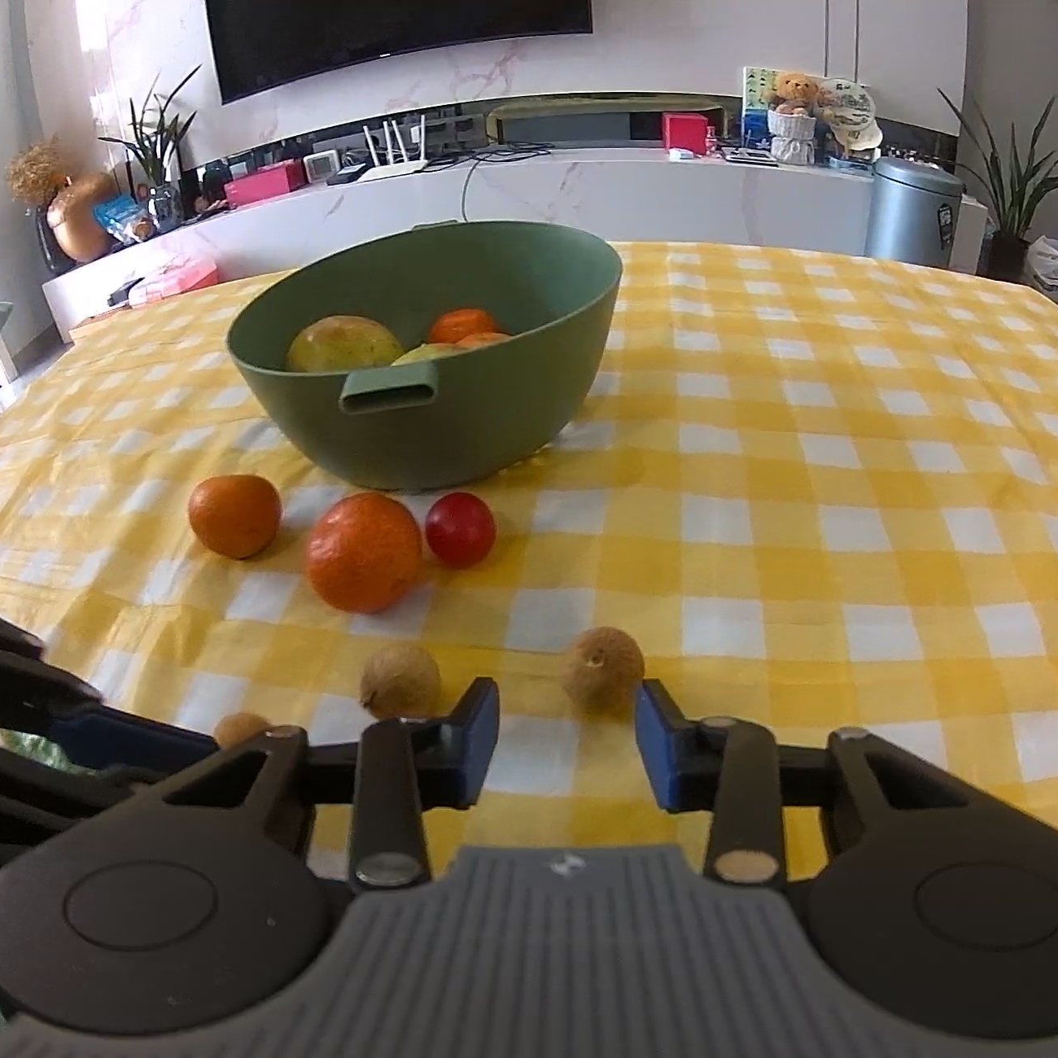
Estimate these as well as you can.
Tell me how far it is between the small red fruit at <457, 526> and the green bowl at <430, 424>. Measure in inches. Tell me briefly.
1.6 inches
Set the gripper width for the small red fruit: how wide is it (inches)? Tell me briefly.
Looks like 1.1 inches.
Let me know the depth of the green bowl. Measure in inches. Tell me briefly.
The green bowl sits about 8.8 inches away.
